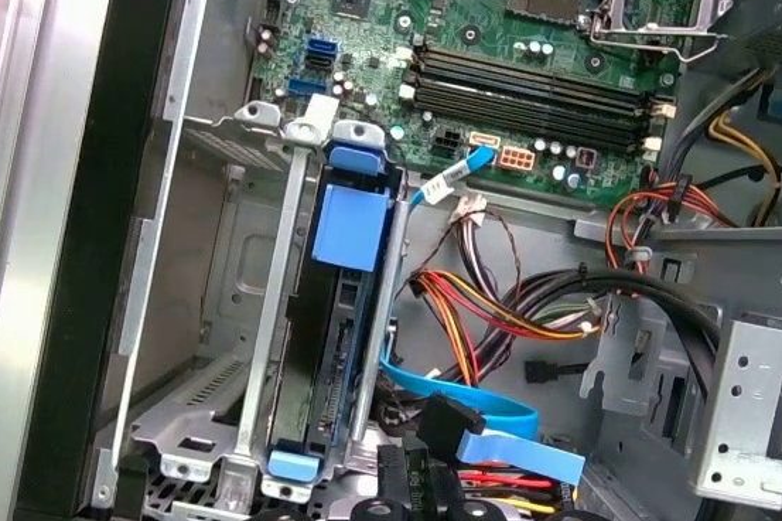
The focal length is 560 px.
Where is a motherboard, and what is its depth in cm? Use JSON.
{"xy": [443, 21], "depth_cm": 32.6}
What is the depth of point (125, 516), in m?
0.18
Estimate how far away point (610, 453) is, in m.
0.32
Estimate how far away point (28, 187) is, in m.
0.35
